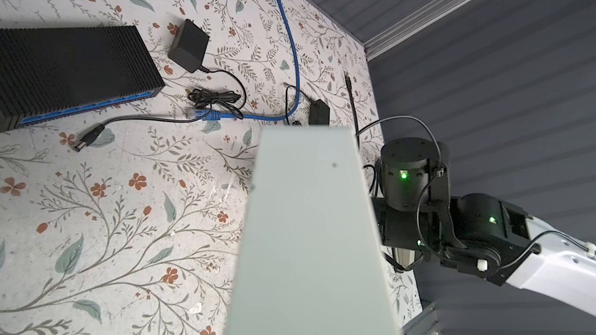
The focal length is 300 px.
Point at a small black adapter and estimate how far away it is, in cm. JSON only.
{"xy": [192, 39], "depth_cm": 38.0}
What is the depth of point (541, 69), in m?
0.69
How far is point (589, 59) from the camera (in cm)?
64.1
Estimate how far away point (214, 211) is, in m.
0.37
